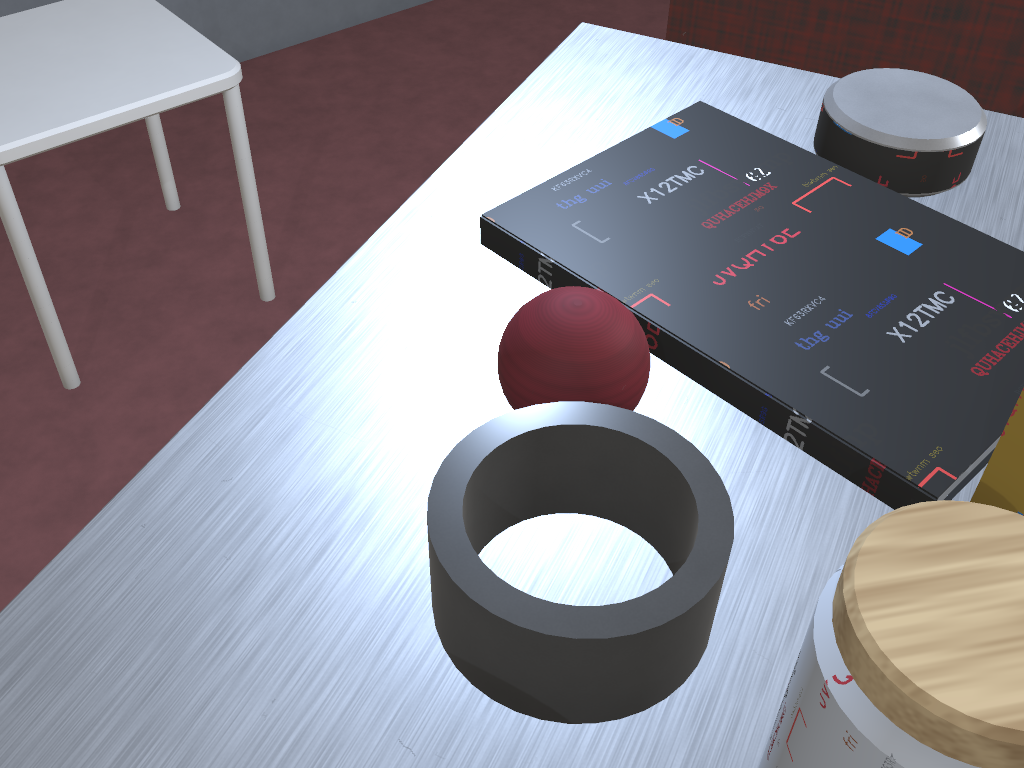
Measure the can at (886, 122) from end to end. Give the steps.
Real size ≈ 8.3 cm
Opposite edges: (823, 99), (975, 156)
Size in pixels = √((975 - 823)² + (156 - 99)²) = 162 px
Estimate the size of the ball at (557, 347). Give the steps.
Real size ≈ 5.7 cm
Opposite edges: (499, 347), (648, 348)
Size in pixels = √((648 - 499)² + (348 - 347)²) = 149 px
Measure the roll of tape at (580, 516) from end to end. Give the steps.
Real size ≈ 10.8 cm
Opposite edges: (580, 402), (580, 723)
Size in pixels = 723 - 402 = 321 px
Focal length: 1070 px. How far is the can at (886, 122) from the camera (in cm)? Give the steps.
Depth = focal length · real size / size in pixels = 1070 · 8.3 / 162 = 54.8 cm
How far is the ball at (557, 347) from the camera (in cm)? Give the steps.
Depth = focal length · real size / size in pixels = 1070 · 5.7 / 149 = 40.9 cm
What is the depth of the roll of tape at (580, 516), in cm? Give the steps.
Depth = focal length · real size / size in pixels = 1070 · 10.8 / 321 = 36.0 cm
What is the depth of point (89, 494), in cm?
164.4
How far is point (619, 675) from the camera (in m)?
0.325
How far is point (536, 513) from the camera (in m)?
0.403
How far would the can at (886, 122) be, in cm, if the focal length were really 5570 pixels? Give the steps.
Depth = focal length · real size / size in pixels = 5570 · 8.3 / 162 = 285.4 cm
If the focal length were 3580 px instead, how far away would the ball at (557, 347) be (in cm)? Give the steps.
Depth = focal length · real size / size in pixels = 3580 · 5.7 / 149 = 137.0 cm
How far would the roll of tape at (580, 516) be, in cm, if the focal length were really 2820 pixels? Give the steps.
Depth = focal length · real size / size in pixels = 2820 · 10.8 / 321 = 94.9 cm
